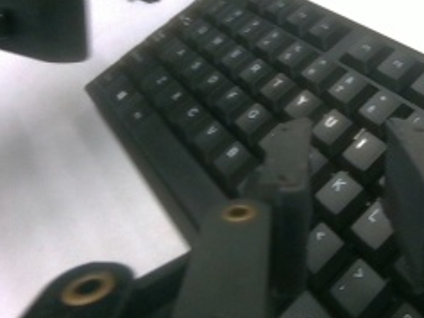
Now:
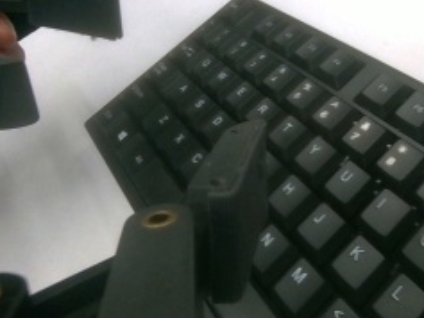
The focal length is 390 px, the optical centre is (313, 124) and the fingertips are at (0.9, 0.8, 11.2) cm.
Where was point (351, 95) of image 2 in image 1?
[337, 56]
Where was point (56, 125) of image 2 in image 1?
[54, 92]
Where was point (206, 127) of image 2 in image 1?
[202, 85]
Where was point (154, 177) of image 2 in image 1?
[153, 130]
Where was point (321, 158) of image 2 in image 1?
[309, 108]
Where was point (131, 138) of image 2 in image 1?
[130, 97]
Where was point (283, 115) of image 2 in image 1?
[274, 73]
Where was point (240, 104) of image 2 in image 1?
[235, 64]
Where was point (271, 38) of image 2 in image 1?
[264, 7]
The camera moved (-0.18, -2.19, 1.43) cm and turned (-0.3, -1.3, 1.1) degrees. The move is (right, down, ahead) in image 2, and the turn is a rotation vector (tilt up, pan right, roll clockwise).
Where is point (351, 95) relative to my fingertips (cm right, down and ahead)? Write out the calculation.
Same point in image 1: (337, 56)
Lens distortion: small
Corrected for the turn = (337, 56) rotated by (0.3, 1.3, -1.1) degrees = (345, 53)
Parallax in y = 53 - 95 = -42 px
Pixels from centre = 53 - 124 = -71 px
Depth = (focal length * move down - pixels from centre * move ahead) / parallax = (390 * (-2.19) - (-71) * 1.43) / (-42) = (-854.1 - (-101.53)) / (-42) = -752.57 / (-42) = 17.9 cm
Right of the camera = (x - centre x) * depth / focal length = (351 - 313) * 17.9 / 390 = 1.7 cm
Down from the camera = (y - centre y) * depth / focal length = (95 - 124) * 17.9 / 390 = -1.3 cm
Offset = (right, down, depth) - fingertips = (1.7, -1.3, 17.9) - (0.9, 0.8, 11.2) = (0.8, -2.1, 6.7) cm
If I closed now, would that point be between the fingertips? no
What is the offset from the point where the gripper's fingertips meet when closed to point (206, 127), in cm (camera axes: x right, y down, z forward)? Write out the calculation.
Same point in image 1: (202, 85)
Lens distortion: small
Corrected for the turn = (202, 85) rotated by (0.3, 1.3, -1.1) degrees = (211, 85)
Parallax in y = 85 - 127 = -42 px
Pixels from centre = 85 - 124 = -39 px
Depth = (focal length * move down - pixels from centre * move ahead) / parallax = (390 * (-2.19) - (-39) * 1.43) / (-42) = (-854.1 - (-55.77)) / (-42) = -798.33 / (-42) = 19.0 cm
Right of the camera = (x - centre x) * depth / focal length = (206 - 313) * 19.0 / 390 = -5.2 cm
Down from the camera = (y - centre y) * depth / focal length = (127 - 124) * 19.0 / 390 = 0.1 cm
Offset = (right, down, depth) - fingertips = (-5.2, 0.1, 19.0) - (0.9, 0.8, 11.2) = (-6.1, -0.7, 7.8) cm
If I closed now, would that point be between the fingertips? no
